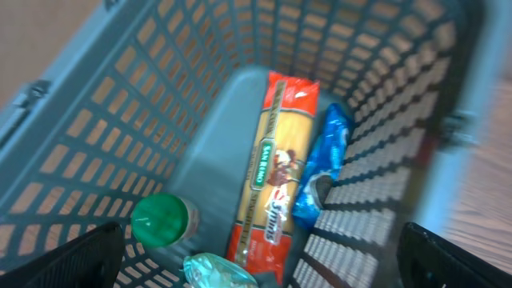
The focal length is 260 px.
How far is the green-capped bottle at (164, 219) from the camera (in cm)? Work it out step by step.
True span ≈ 6.4 cm
Edges: (161, 193), (168, 245)
Span in the image = √((168 − 161)² + (245 − 193)²) = 52 px
Depth = focal length × true span / span in the image = 260 × 6.4 / 52 = 32.0 cm
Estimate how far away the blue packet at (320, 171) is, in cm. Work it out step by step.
True span ≈ 18.8 cm
Edges: (300, 227), (344, 110)
Span in the image = √((344 − 300)² + (227 − 110)²) = 125 px
Depth = focal length × true span / span in the image = 260 × 18.8 / 125 = 39.1 cm
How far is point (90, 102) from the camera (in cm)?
22.9
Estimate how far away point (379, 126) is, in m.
0.310
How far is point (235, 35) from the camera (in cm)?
38.3
